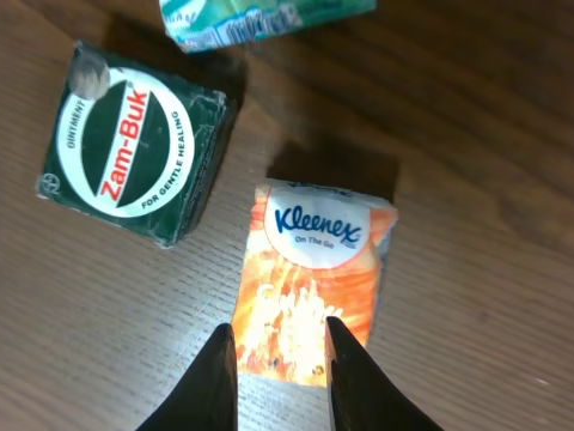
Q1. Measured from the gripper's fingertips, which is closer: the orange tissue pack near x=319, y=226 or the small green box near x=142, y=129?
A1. orange tissue pack

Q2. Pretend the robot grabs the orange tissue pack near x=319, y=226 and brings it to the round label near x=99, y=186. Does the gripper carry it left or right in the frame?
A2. left

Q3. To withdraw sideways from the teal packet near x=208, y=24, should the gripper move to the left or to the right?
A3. right

